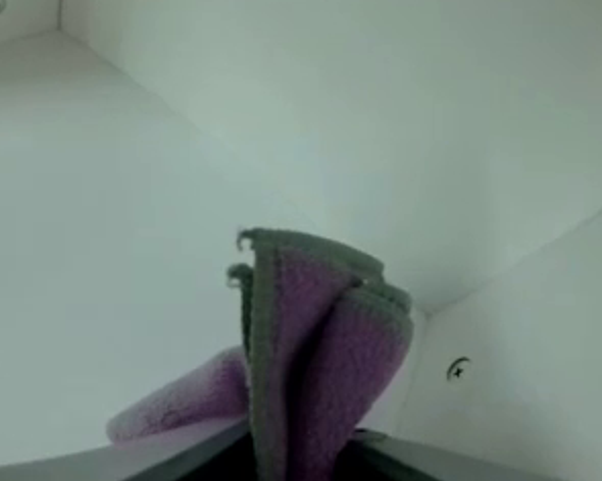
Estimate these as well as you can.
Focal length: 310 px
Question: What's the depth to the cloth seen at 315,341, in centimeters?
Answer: about 8.9 cm

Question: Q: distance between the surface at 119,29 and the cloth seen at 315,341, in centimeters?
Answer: about 25.4 cm

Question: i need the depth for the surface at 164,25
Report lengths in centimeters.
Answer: about 17.3 cm

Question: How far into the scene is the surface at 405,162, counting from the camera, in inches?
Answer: about 6.4 in

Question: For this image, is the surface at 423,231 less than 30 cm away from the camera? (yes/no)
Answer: yes

